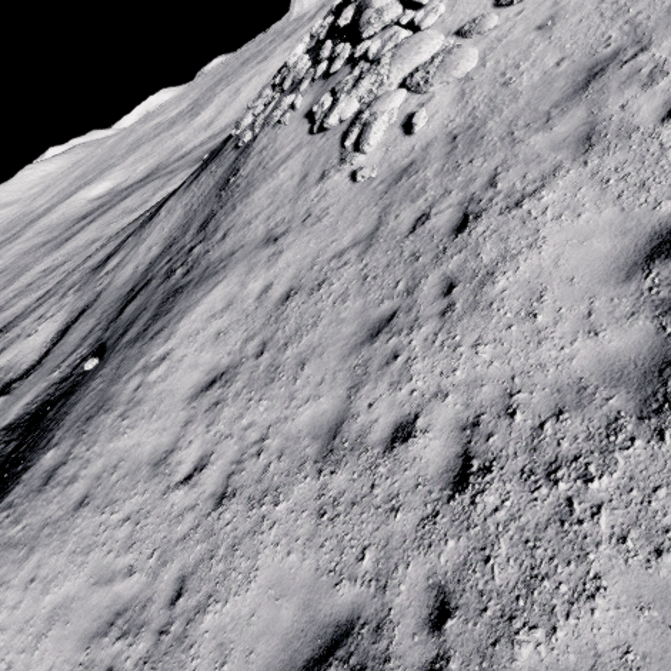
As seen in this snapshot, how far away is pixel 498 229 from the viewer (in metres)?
6.80

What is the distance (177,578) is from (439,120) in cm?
994

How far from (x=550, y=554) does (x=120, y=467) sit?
8.50m

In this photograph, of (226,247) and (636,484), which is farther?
(226,247)

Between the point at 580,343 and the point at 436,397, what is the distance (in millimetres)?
1871

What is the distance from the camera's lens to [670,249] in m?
4.93

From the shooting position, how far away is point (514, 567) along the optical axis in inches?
170

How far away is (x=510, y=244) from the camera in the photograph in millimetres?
6475

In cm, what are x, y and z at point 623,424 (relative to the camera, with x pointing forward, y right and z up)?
(435, 283, -86)

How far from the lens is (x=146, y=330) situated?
13804 millimetres

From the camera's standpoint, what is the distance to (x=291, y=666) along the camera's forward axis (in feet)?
17.1

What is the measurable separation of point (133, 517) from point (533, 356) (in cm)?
737

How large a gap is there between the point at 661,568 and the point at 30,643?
9.33 meters

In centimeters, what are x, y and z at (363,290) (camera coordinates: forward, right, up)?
(824, 53, 84)

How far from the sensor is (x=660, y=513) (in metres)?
3.81

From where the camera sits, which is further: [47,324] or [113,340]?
[47,324]

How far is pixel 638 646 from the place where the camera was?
3.48 m

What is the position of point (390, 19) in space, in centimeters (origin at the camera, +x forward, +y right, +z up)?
(1341, 172, 979)

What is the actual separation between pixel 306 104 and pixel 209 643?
51.0 ft

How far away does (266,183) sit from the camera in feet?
48.1

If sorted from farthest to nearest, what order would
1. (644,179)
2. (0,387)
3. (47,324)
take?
(47,324)
(0,387)
(644,179)

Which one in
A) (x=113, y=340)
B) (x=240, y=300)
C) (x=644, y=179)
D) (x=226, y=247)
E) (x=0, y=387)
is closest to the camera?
(x=644, y=179)

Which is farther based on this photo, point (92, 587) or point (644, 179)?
point (92, 587)
